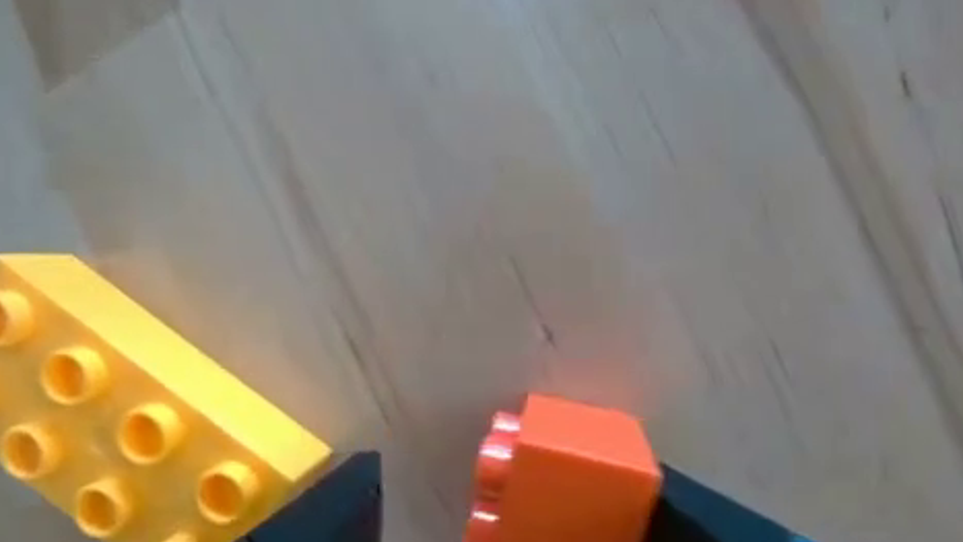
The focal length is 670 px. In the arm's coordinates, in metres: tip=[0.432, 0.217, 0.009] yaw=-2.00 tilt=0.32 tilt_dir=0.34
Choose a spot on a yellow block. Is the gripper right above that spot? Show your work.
Yellow block: at (122, 446)
Where the gripper would land: (506, 479)
Error right in the picture: about -0.061 m
Error up in the picture: about 0.005 m
Picture right, in the arm's axes = (cos(yaw), sin(yaw)) = (cos(-2.00), sin(-2.00)) = (-0.416, -0.909)
Picture up, in the arm's axes = (-sin(yaw), cos(yaw)) = (0.909, -0.416)
Move = error right * picture right + error up * picture up = -0.061 * (-0.416, -0.909) + 0.005 * (0.909, -0.416) = (0.030, 0.053) m
Target = tip + move = (0.432, 0.217) + (0.030, 0.053) = (0.462, 0.270) m
Length of the move = sqrt(0.030^2 + 0.053^2) = 0.061 m
Lined up (within 0.02 m)? 0.061 >= 0.02, so no
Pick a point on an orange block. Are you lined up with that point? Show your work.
Orange block: at (563, 530)
Where the gripper would land: (506, 479)
Error right in the picture: about 0.010 m
Error up in the picture: about -0.002 m
Picture right, in the arm's axes = (cos(yaw), sin(yaw)) = (cos(-2.00), sin(-2.00)) = (-0.416, -0.909)
Picture up, in the arm's axes = (-sin(yaw), cos(yaw)) = (0.909, -0.416)
Move = error right * picture right + error up * picture up = 0.010 * (-0.416, -0.909) + (-0.002) * (0.909, -0.416) = (-0.006, -0.008) m
Target = tip + move = (0.432, 0.217) + (-0.006, -0.008) = (0.426, 0.209) m
Length of the move = sqrt((-0.006)^2 + (-0.008)^2) = 0.010 m
Lined up (within 0.02 m)? 0.010 < 0.02, so yes
